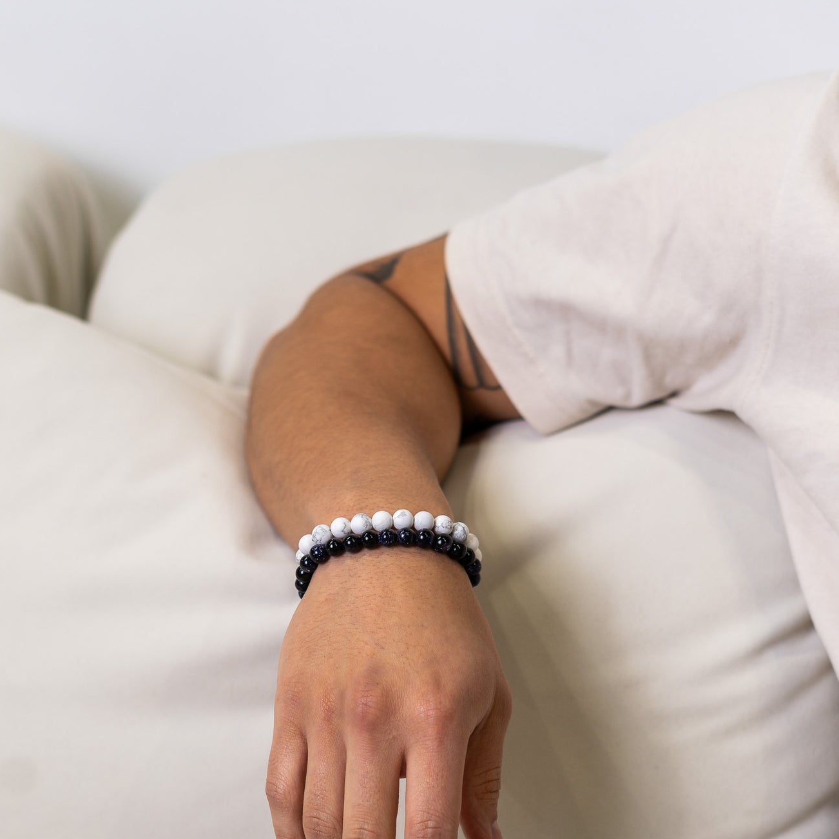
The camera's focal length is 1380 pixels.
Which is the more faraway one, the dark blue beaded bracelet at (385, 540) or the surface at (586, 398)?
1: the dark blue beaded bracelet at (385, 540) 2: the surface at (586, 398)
2
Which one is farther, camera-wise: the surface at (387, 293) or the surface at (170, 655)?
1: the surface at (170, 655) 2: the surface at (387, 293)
2
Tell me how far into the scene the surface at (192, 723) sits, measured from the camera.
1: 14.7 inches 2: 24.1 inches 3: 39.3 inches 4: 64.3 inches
2
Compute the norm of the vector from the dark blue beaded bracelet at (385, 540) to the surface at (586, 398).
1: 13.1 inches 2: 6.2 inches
2
